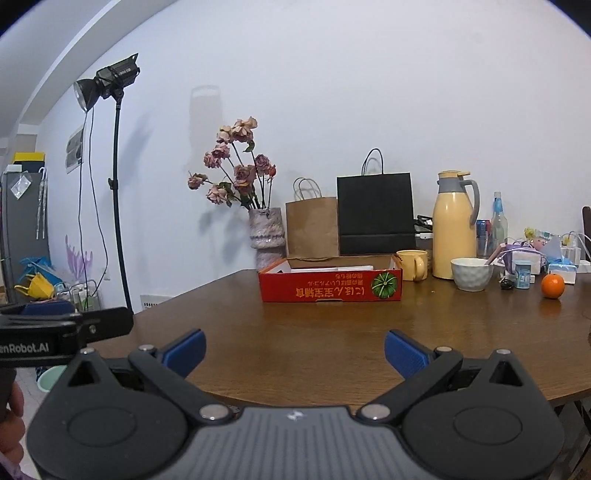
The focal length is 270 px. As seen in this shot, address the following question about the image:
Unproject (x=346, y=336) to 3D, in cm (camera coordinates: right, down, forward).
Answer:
(8.0, 11.2, 42.8)

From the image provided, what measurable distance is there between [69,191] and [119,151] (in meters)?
0.84

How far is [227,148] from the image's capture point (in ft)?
2.77

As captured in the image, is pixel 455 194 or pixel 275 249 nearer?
pixel 455 194

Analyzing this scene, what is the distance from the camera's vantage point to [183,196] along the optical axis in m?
1.22

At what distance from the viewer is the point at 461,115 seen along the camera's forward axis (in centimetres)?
77.0

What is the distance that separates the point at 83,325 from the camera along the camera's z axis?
117 mm

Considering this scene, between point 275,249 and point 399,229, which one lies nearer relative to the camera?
point 399,229

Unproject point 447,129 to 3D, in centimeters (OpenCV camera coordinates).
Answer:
(54.7, -49.9, 80.3)

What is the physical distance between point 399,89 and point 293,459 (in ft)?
3.68

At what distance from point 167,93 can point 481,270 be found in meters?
1.59

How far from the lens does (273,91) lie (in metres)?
0.98

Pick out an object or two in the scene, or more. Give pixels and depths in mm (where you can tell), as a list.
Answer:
- yellow thermos jug (455, 225): 658 mm
- shallow red cardboard box (330, 287): 598 mm
- light stand (115, 184): 925 mm
- black bag (375, 213): 854 mm
- orange (553, 286)
- white bowl (472, 274): 544 mm

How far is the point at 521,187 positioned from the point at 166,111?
167.9cm

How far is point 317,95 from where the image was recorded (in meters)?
0.93

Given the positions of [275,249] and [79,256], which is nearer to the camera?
[275,249]

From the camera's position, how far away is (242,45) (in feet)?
3.21

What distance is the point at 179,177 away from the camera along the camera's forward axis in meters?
1.21
